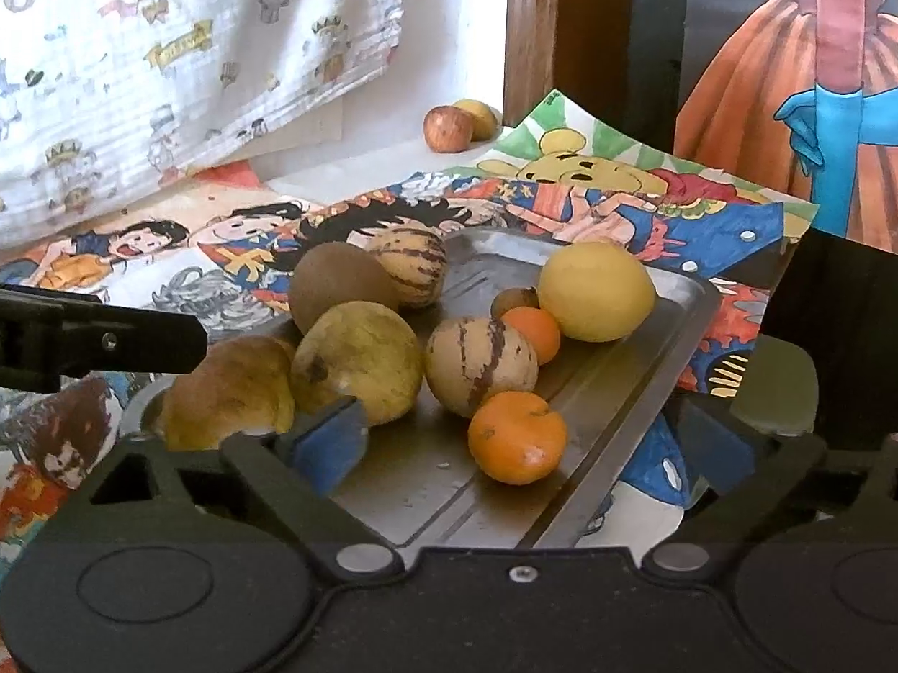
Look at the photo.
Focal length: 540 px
> A point further along the ray from the small orange at pixel (515, 431) past the painted poster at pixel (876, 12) lies on which side of the painted poster, right or left?
right
> Reading the photo as a north-up map, which of the small orange at pixel (515, 431) or the painted poster would you reach first when walking in from its northern edge?
the painted poster
> Trimming one side off the image so that the painted poster stays in, which side goes, the right or left?
left
> With only the camera's flash as light, would the small orange at pixel (515, 431) receive more flash light than the painted poster?
yes
> Making a collage where they overlap and the real depth order is kept, which of the small orange at pixel (515, 431) or the painted poster goes behind?
the painted poster
